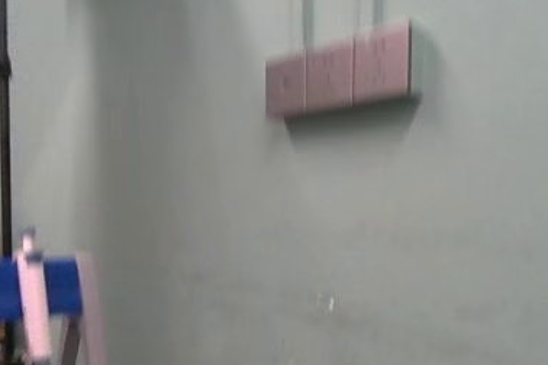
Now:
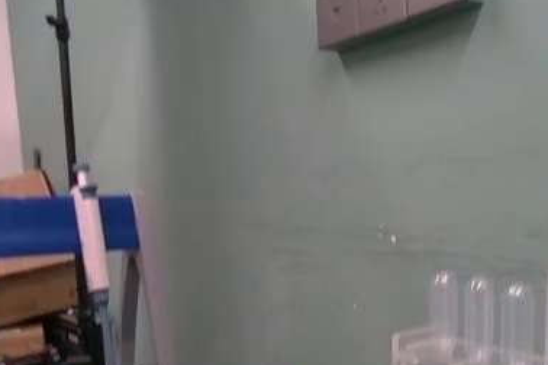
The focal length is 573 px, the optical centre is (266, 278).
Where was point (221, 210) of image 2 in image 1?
[158, 259]
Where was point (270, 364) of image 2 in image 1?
out of view
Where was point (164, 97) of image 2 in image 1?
[105, 140]
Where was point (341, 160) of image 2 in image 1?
[283, 224]
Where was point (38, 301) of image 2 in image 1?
out of view
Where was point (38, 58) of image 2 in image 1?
out of view
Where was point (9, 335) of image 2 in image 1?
out of view
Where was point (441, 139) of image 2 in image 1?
[380, 216]
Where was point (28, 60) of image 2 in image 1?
out of view
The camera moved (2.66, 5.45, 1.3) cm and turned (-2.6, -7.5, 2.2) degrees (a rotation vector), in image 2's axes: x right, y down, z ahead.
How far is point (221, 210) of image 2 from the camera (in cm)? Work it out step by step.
Match in image 1: (158, 259)
Lens distortion: small
With the camera's turn undone = (158, 259) rotated by (2.6, 7.5, -2.2) degrees = (233, 236)
Disparity in y = 236 − 210 = 26 px
Pixels from centre = 236 − 278 = -42 px
Depth = (focal length × move down − pixels from centre × move ahead) ÷ disparity = (573 × 5.45 − (-42) × 1.3) ÷ 26 = (3122.85 − (-54.6)) ÷ 26 = 3177.45 ÷ 26 = 122.2 cm
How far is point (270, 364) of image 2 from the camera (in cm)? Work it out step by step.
Match in image 1: out of view, so can't triangulate
Depth ≈ 113.0 cm
